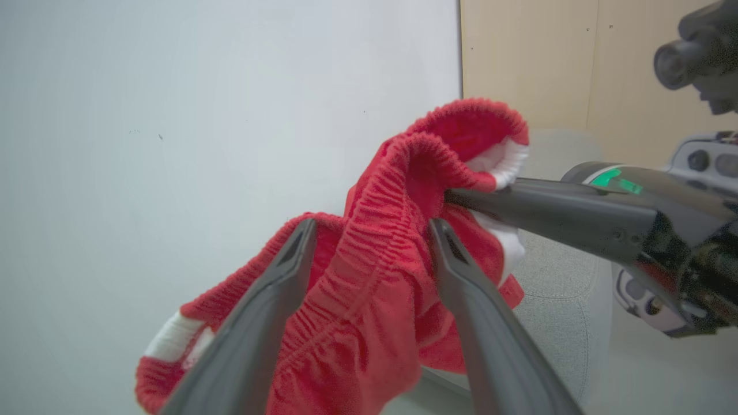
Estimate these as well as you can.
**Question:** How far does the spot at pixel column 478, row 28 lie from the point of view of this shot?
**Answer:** 1133 millimetres.

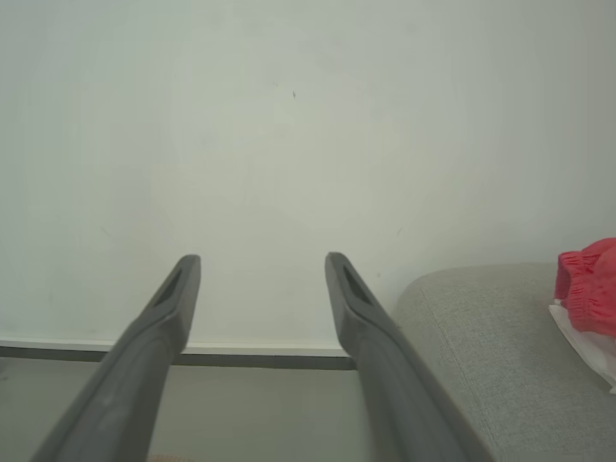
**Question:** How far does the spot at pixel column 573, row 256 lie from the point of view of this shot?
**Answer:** 331 millimetres.

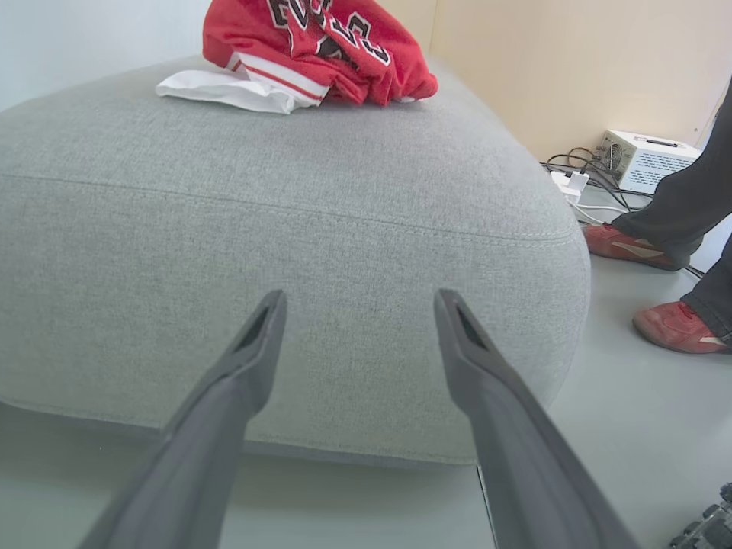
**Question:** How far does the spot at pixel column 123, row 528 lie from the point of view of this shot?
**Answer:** 53 millimetres.

